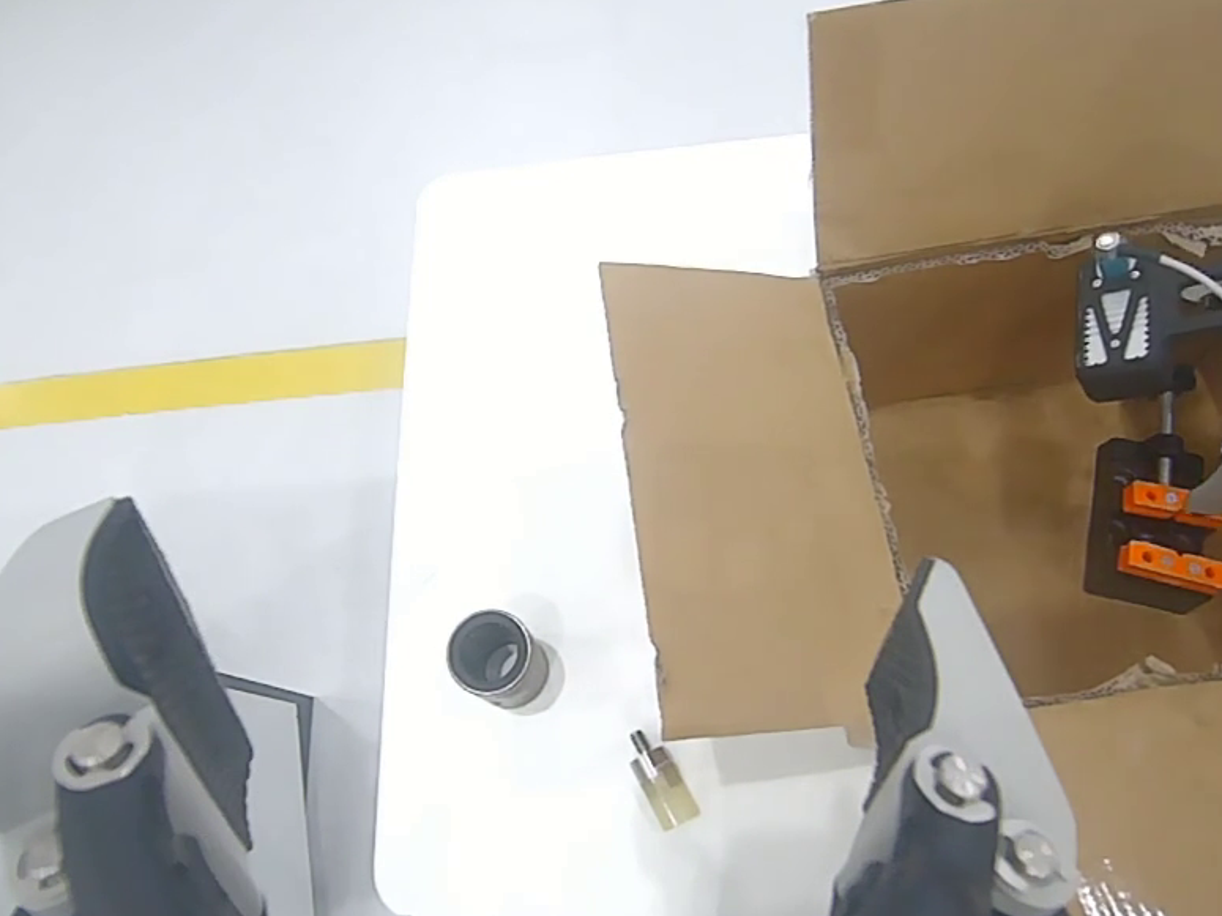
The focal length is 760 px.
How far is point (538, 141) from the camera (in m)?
1.463
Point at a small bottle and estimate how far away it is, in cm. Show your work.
Location: (656, 773)
Edge pixels: (635, 731), (683, 824)
Apparent span = √((683 - 635)² + (824 - 731)²) = 105 px
Actual span ≈ 6.3 cm
Distance from the camera = focal length × actual span / apparent span = 760 × 6.3 / 105 = 45.6 cm
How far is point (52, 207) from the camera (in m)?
1.543
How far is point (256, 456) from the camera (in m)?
1.288
